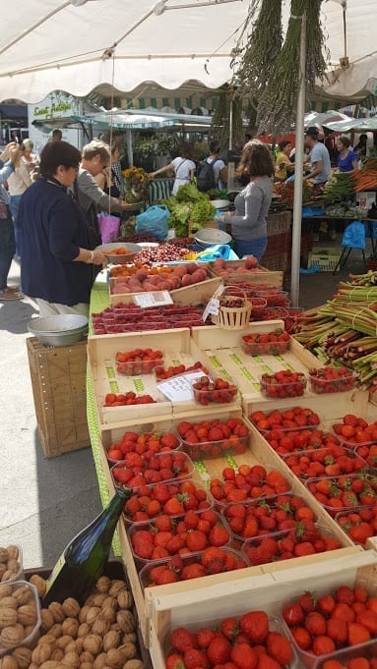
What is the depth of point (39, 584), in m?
1.795
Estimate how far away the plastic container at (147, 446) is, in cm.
224.8
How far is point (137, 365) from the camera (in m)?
2.852
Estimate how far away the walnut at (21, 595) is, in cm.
168.0
